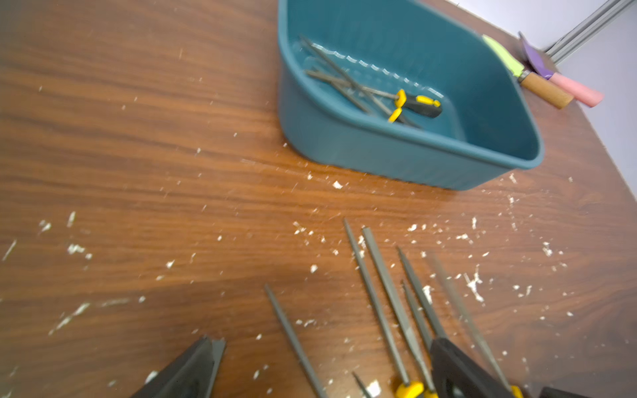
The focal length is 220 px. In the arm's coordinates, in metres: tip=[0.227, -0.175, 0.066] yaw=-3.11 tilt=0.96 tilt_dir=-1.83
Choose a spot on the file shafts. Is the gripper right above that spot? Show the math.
File shafts: at (392, 292)
Spot straight below the gripper: (288, 338)
Error right in the image ≈ 0.079 m
Error up in the image ≈ 0.028 m
Image right, in the arm's axes = (cos(yaw), sin(yaw)) = (cos(-3.11), sin(-3.11)) = (-1.000, -0.032)
Image up, in the arm's axes = (-sin(yaw), cos(yaw)) = (0.032, -1.000)
Move = error right × image right + error up × image up = 0.079 × (-1.000, -0.032) + 0.028 × (0.032, -1.000) = (-0.078, -0.031) m
New position = tip + move = (0.227, -0.175) + (-0.078, -0.031) = (0.149, -0.206) m
Distance to move = √((-0.078)² + (-0.031)²) = 0.084 m
Lined up (within 0.02 m)? 0.084 ≥ 0.02, so no
